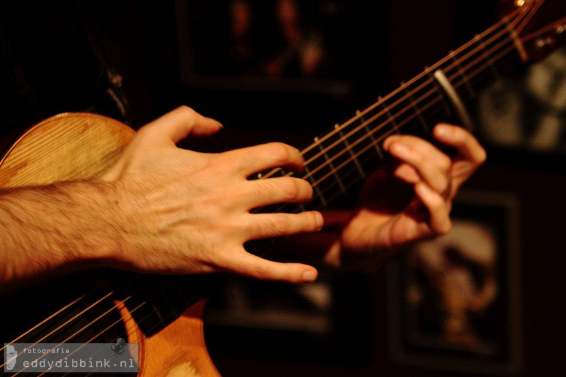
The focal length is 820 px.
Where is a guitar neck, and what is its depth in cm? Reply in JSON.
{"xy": [404, 115], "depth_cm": 79.9}
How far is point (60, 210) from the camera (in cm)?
64.4
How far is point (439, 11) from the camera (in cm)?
112.4
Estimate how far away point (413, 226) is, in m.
0.843
